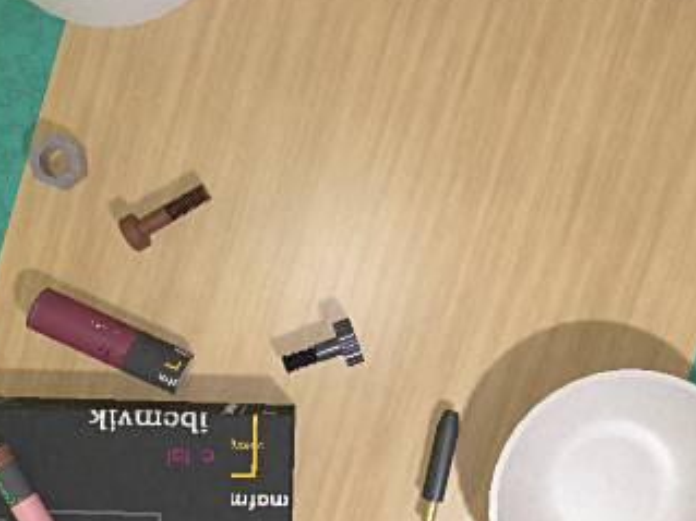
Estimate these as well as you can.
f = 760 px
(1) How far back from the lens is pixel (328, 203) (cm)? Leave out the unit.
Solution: 31.6
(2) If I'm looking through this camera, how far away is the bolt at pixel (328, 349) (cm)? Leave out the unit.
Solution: 30.3
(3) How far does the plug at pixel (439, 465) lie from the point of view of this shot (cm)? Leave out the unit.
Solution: 30.8
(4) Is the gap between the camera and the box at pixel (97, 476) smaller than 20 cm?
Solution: No
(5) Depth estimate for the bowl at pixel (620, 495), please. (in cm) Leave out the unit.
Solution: 31.3
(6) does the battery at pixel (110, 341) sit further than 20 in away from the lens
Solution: No
